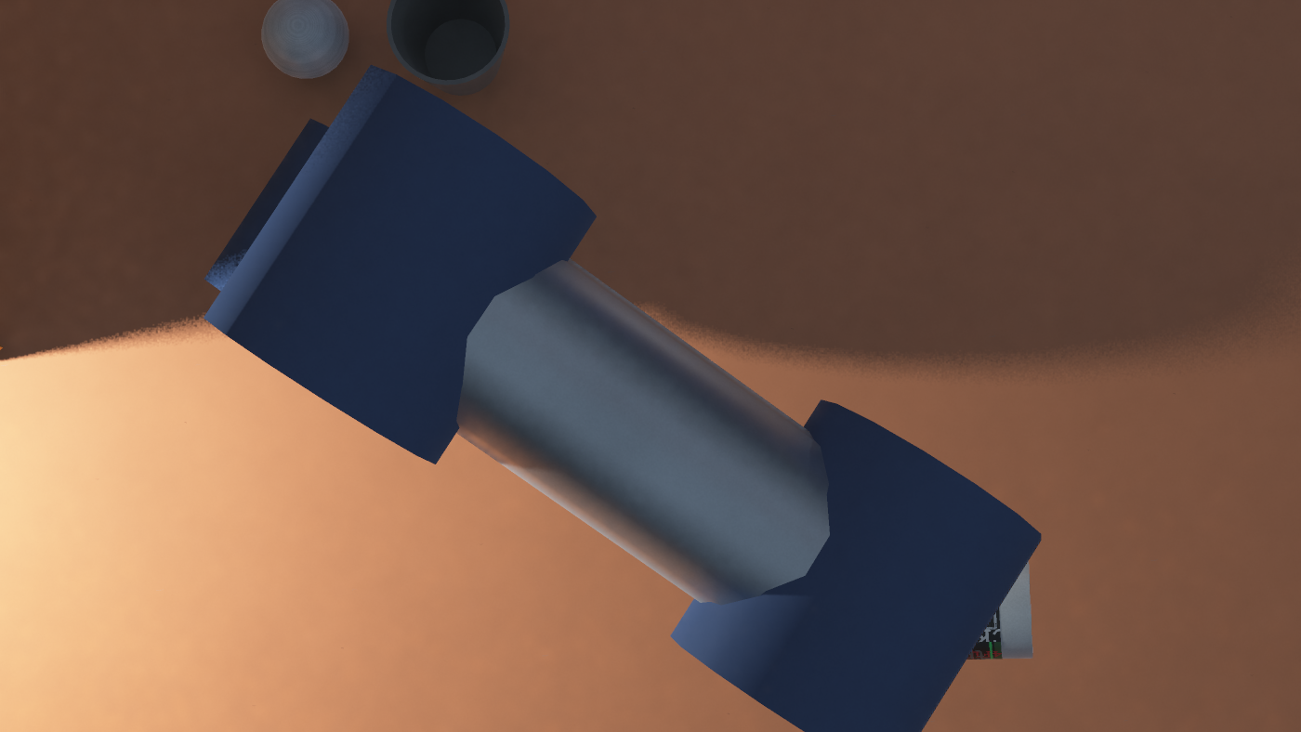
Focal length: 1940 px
The camera sees point (1160, 389) at a depth of 1.3m.
The scene depth at point (40, 231) is 1.3m.
Depth comparison of point (845, 561) and the cup at (450, 41): the farther is the cup at (450, 41).
The depth of the ball at (305, 37) is 1.2m.
The distance between the lens and point (269, 375) is 1.3m.
